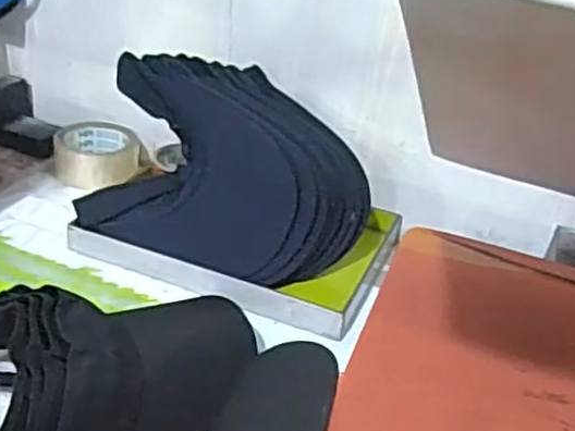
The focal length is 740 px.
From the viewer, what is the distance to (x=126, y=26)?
0.872m

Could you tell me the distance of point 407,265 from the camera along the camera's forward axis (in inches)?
20.49

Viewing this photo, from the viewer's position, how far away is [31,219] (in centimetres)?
79.8

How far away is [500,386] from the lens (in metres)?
0.430

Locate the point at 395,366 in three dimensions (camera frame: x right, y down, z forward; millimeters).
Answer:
(63, 89, 430)

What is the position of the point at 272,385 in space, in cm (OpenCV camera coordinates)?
(-1.0, 10.7, 45.5)

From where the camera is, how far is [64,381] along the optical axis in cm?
48.6

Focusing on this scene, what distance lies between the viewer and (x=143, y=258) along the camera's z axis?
2.415 ft

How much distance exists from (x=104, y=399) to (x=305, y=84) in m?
0.446

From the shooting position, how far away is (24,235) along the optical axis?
2.523ft

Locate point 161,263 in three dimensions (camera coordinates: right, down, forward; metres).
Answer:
(-0.126, 0.050, 0.731)

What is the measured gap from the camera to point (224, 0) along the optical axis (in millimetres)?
817

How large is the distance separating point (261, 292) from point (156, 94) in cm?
22.1

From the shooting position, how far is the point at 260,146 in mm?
695
